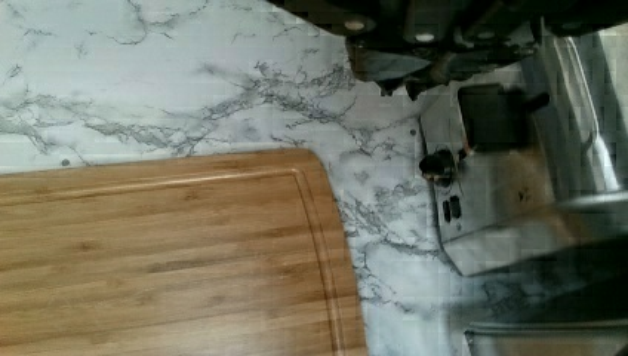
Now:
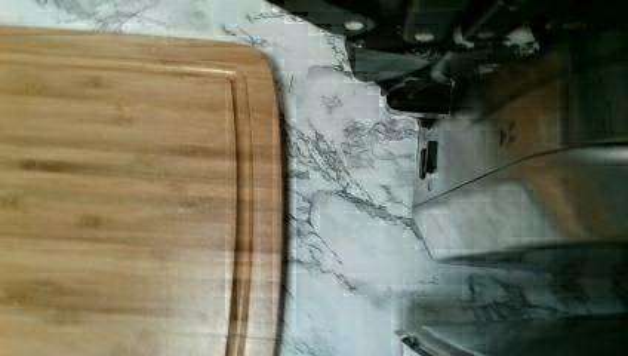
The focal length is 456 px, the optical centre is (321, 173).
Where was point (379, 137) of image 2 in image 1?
[401, 195]
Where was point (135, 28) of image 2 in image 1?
[205, 148]
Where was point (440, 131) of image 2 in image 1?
[460, 189]
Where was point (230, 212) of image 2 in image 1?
[315, 272]
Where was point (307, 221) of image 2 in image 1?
[365, 267]
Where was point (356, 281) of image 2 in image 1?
[408, 304]
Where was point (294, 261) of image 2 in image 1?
[362, 299]
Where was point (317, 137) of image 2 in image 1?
[357, 203]
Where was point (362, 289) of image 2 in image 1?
[414, 309]
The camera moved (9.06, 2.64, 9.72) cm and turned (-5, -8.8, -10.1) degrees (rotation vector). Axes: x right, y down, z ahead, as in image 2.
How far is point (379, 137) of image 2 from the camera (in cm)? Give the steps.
Match in image 1: (401, 195)
Lens distortion: small
With the camera's turn undone = (401, 195) rotated by (5, 8.8, 10.1) degrees = (473, 176)
Parallax in x = 473 - 379 = 94 px
Pixels from centre = 473 - 321 = 152 px
Depth = (focal length * move right - pixels from centre * move ahead) / parallax = (456 * 9.06 - 152 * 9.72) / 94 = (4131.36 - 1477.44) / 94 = 2653.92 / 94 = 28.2 cm
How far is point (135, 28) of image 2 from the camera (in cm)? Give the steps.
Match in image 1: (205, 148)
Lens distortion: small
With the camera's turn undone = (205, 148) rotated by (5, 8.8, 10.1) degrees = (286, 95)
Parallax in x = 286 - 135 = 151 px
Pixels from centre = 286 - 321 = -35 px
Depth = (focal length * move right - pixels from centre * move ahead) / parallax = (456 * 9.06 - (-35) * 9.72) / 151 = (4131.36 - (-340.2)) / 151 = 4471.56 / 151 = 29.6 cm
